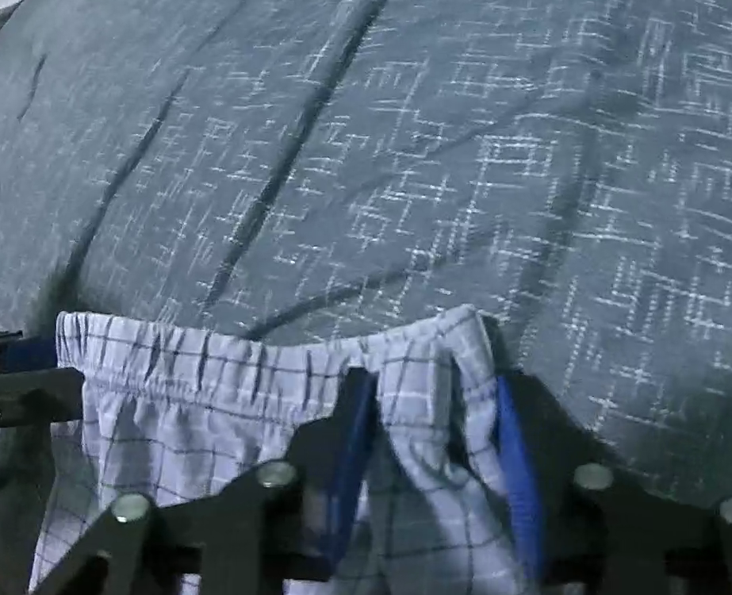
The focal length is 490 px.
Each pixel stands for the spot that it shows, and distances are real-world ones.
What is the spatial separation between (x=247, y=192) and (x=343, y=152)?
45 millimetres

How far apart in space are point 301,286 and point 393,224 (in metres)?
0.037

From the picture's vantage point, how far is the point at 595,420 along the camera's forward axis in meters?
0.112

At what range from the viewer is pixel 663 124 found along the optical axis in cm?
12.6

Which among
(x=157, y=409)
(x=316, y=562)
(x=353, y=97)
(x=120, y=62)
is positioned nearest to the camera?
(x=316, y=562)

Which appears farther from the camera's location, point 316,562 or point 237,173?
point 237,173

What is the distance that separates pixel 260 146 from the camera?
0.651 feet

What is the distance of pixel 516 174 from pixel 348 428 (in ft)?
0.302

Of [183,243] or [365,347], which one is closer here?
[365,347]

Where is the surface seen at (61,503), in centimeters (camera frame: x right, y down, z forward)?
(-14.3, 9.6, 17.8)

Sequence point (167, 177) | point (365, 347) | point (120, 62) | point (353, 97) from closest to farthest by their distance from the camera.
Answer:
1. point (365, 347)
2. point (353, 97)
3. point (167, 177)
4. point (120, 62)

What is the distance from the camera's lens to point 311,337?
0.156 meters

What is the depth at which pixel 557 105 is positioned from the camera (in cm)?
14.4

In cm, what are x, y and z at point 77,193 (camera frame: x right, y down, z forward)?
(-18.7, -6.1, 26.8)

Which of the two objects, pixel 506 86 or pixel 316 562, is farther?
pixel 506 86

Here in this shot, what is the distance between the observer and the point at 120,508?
0.078 meters

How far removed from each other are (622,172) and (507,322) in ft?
0.190

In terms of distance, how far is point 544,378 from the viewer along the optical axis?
4.80 inches

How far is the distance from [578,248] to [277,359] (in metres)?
0.098

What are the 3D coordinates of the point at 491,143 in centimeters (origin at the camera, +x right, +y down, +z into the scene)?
(4.0, -5.0, 15.1)

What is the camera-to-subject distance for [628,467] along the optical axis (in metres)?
0.105

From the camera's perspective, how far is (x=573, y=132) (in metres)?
0.139

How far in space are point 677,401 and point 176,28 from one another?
14.15 inches
